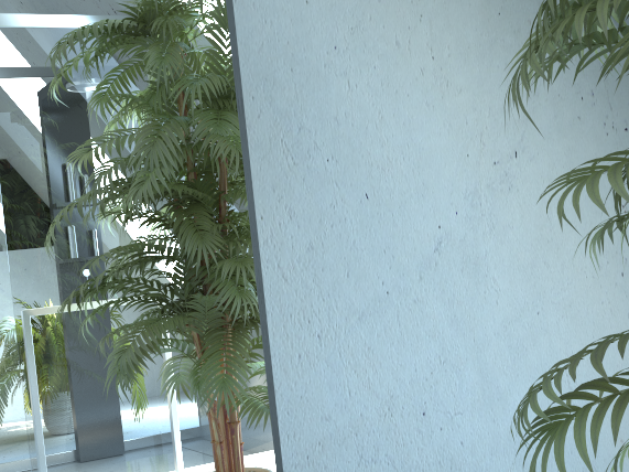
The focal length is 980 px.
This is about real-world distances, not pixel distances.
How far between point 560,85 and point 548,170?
0.74 ft

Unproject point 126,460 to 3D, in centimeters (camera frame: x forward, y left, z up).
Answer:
(191, 38, -45)

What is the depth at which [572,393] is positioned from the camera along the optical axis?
4.49 feet

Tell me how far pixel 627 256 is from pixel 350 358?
2.96ft

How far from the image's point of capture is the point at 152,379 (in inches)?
77.0

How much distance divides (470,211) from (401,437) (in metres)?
0.57

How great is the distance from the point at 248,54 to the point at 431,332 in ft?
2.51

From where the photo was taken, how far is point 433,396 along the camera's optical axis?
229 centimetres

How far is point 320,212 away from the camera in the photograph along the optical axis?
2169mm

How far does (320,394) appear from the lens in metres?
2.14

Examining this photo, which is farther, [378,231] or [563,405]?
[378,231]

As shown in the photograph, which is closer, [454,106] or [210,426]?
[210,426]

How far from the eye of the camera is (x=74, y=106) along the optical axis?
1.91 m

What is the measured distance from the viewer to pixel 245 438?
2.05 m

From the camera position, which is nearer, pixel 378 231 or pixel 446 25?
pixel 378 231

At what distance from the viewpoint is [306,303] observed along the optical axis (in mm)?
2136

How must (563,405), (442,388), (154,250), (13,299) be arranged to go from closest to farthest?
(563,405)
(13,299)
(154,250)
(442,388)

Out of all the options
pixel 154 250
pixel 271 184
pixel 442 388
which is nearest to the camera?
pixel 154 250

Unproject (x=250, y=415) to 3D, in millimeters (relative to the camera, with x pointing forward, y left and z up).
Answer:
(2065, 136, -381)

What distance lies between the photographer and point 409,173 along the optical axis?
90.6 inches

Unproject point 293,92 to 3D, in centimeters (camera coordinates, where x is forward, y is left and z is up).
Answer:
(216, 5, 31)

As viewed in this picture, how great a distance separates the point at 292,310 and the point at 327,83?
0.51 metres

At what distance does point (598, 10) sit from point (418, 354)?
1.18 meters
